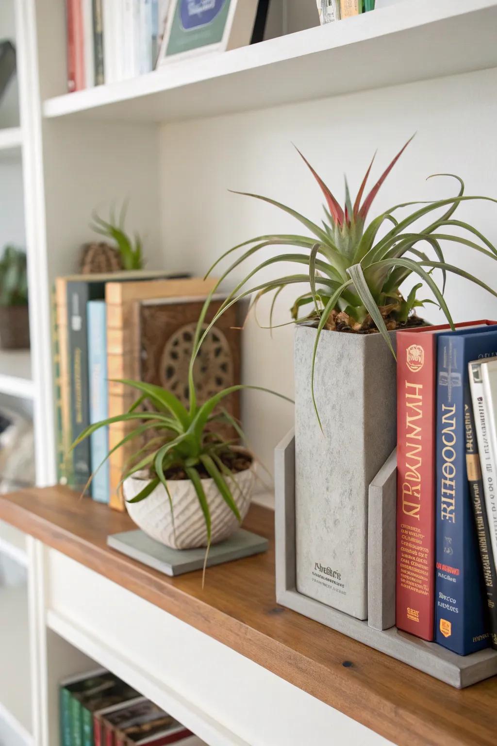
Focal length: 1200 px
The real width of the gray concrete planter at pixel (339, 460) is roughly 70 millimeters.
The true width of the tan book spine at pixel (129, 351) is 33 millimeters.
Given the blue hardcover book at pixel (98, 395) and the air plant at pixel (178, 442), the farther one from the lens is the blue hardcover book.
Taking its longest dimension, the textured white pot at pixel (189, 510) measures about 110 millimeters.
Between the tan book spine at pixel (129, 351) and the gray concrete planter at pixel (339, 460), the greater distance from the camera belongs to the tan book spine.
